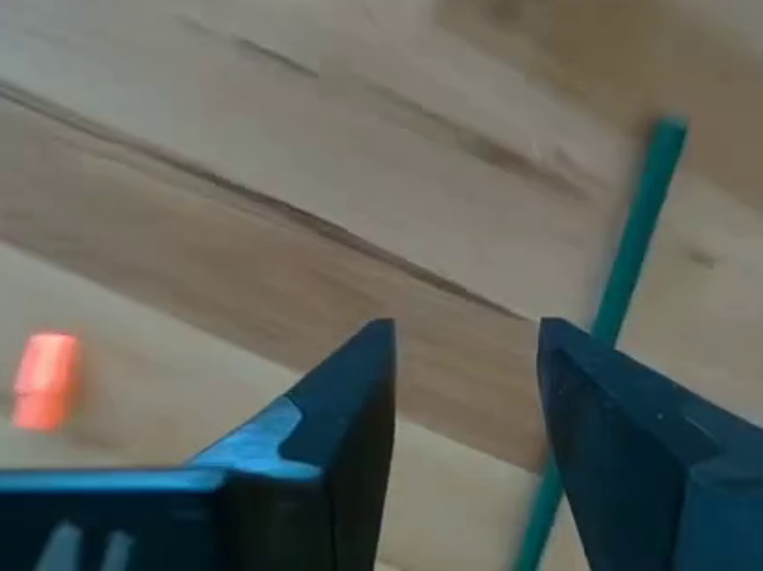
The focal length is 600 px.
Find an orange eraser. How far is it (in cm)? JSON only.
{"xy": [48, 378], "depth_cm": 16.5}
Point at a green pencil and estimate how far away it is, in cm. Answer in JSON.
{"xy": [629, 279], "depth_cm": 16.2}
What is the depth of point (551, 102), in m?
0.147
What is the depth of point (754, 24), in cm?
14.2
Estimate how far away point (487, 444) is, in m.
0.178
